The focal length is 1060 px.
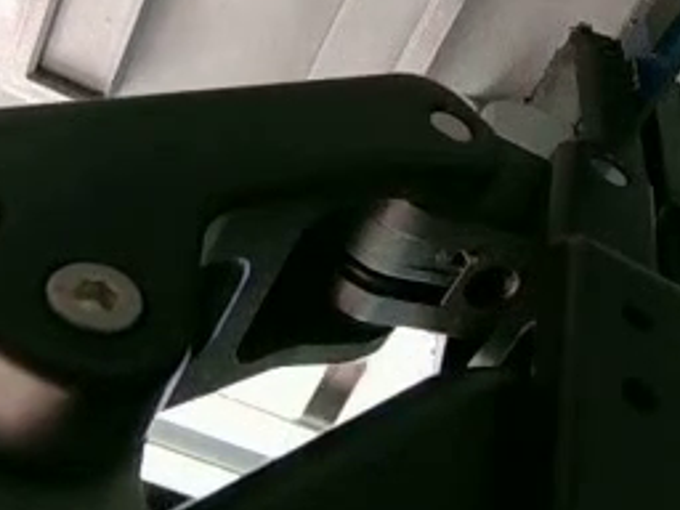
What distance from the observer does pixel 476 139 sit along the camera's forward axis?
116 millimetres

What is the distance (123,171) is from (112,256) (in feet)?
0.035

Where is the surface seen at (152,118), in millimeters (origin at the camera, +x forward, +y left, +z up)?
(99, 17, 13)

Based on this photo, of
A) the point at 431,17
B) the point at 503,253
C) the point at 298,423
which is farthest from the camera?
the point at 298,423

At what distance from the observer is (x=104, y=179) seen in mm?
91

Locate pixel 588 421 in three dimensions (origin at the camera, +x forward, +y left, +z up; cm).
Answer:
(7.8, -1.9, -1.3)

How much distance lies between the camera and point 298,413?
0.851ft

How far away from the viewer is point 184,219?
9.0 cm

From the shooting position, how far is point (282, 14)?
0.192 m

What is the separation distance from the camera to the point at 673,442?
8.0 centimetres

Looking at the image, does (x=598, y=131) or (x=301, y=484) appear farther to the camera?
(x=598, y=131)

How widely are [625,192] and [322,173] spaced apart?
37 mm

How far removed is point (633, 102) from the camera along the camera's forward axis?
0.139 m

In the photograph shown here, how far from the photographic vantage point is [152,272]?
0.277ft

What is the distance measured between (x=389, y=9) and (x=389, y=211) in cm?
7.7

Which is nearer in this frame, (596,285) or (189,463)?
(596,285)

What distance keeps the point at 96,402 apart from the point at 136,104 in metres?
0.034

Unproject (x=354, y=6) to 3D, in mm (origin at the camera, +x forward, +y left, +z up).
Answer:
(178, -3, 42)

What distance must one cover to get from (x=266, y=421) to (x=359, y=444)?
0.605 feet

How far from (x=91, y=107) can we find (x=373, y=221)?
3.0 cm

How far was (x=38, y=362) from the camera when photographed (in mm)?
74

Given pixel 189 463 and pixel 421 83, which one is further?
pixel 189 463

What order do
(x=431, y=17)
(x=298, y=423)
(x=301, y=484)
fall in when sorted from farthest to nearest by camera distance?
(x=298, y=423) > (x=431, y=17) > (x=301, y=484)
